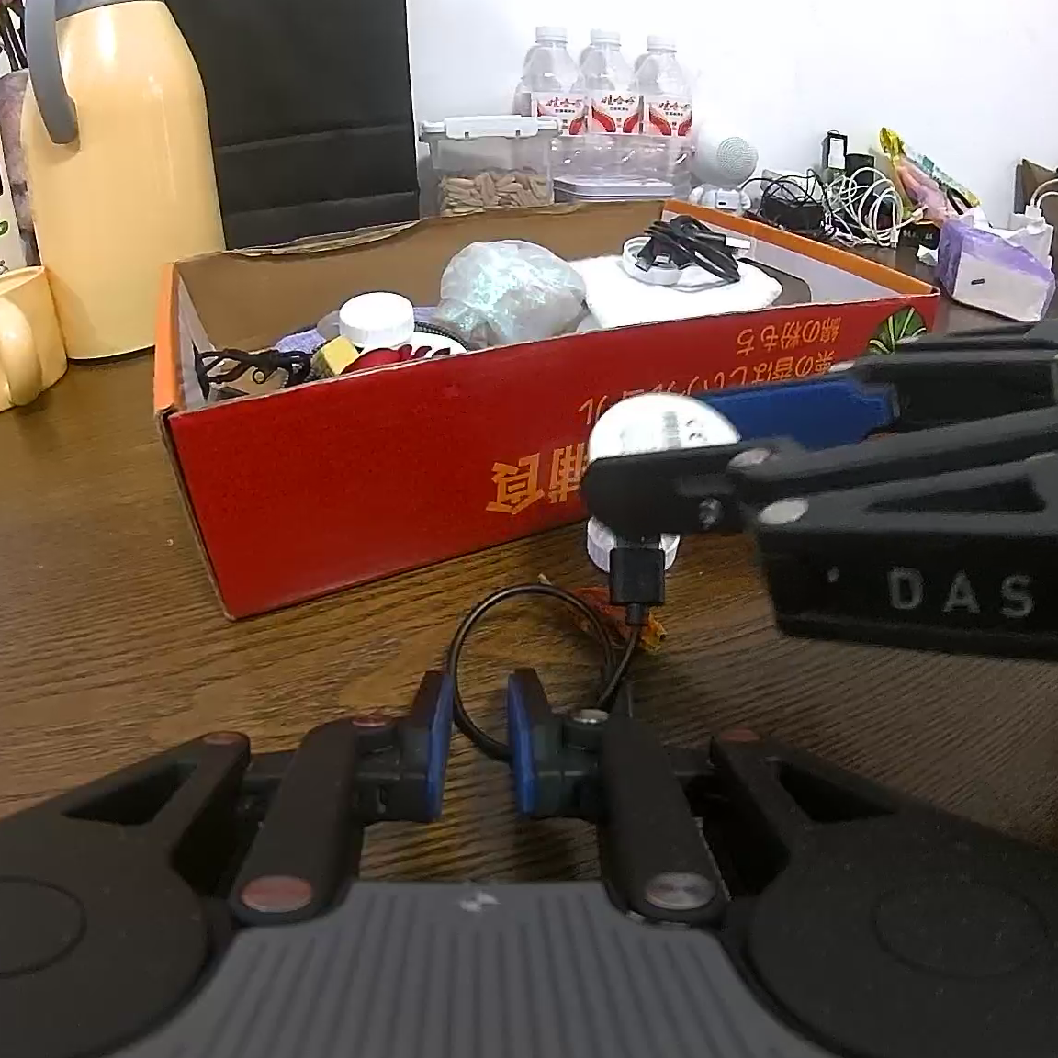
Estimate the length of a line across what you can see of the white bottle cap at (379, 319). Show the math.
Real size ≈ 2.8 cm
Edges: (340, 326), (412, 315)
Size in the image = sqrt((412 - 340)^2 + (326 - 315)^2) = 73 px
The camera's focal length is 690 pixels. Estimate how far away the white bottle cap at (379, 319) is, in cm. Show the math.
Depth = focal length * real size / size in the image = 690 * 2.8 / 73 = 26.5 cm
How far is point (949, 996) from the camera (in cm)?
3.7
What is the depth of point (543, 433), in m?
0.204
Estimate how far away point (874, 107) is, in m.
0.699
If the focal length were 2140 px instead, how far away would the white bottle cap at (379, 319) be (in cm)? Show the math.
Depth = focal length * real size / size in the image = 2140 * 2.8 / 73 = 82.1 cm
